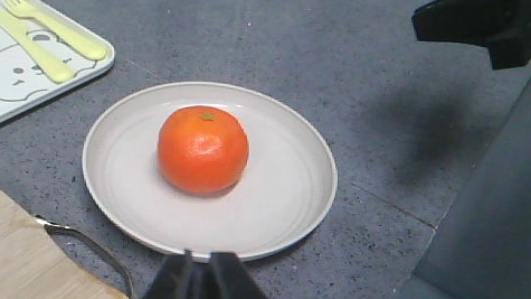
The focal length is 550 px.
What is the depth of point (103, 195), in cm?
40.8
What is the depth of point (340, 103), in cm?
54.3
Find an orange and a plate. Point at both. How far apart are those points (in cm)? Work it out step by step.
Orange: pixel (202, 146), depth: about 40.1 cm
Plate: pixel (284, 192), depth: about 44.3 cm
Gap in the image plane: about 7.5 cm
Depth gap = 44.3 - 40.1 = 4.2 cm
Distance = sqrt(gap in the image plane^2 + depth gap^2) = sqrt(7.5^2 + 4.2^2) = 8.6 cm
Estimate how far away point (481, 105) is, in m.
0.56
